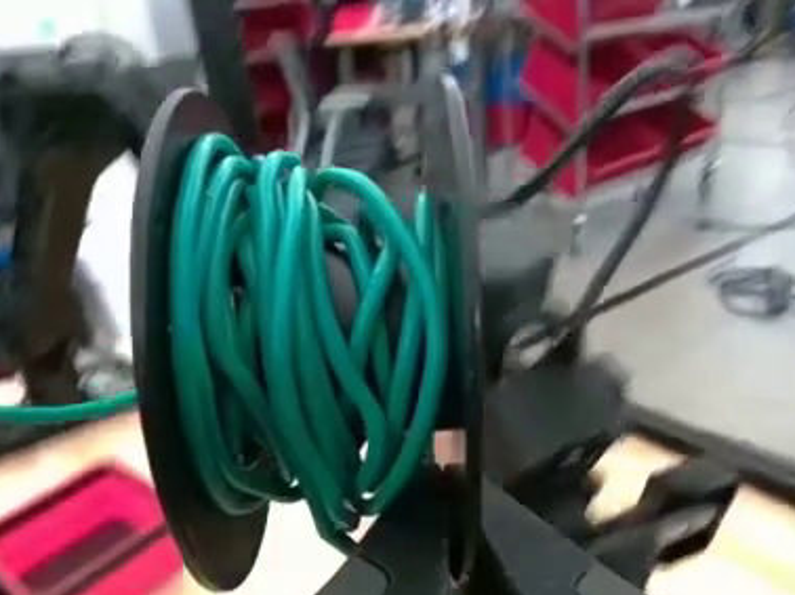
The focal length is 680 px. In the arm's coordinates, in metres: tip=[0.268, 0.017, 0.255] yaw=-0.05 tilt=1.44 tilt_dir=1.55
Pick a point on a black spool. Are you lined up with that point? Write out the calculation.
Black spool: pixel (179, 354)
Going straight down, the gripper lands at: (453, 497)
Error right in the image: about -0.032 m
Error up in the image: about -0.007 m (as if seen from straight overhead; perspective puts the point's pixel above the landing spot)
Image right, in the arm's axes = (cos(yaw), sin(yaw)) = (cos(-0.05), sin(-0.05)) = (0.999, -0.050)
Image up, in the arm's axes = (-sin(yaw), cos(yaw)) = (0.050, 0.999)
Move = error right * image right + error up * image up = -0.032 * (0.999, -0.050) + (-0.007) * (0.050, 0.999) = (-0.032, -0.005) m
New position = tip + move = (0.268, 0.017) + (-0.032, -0.005) = (0.236, 0.012) m
Length of the move = sqrt((-0.032)^2 + (-0.005)^2) = 0.032 m
Lined up (within 0.02 m)? 0.032 >= 0.02, so no
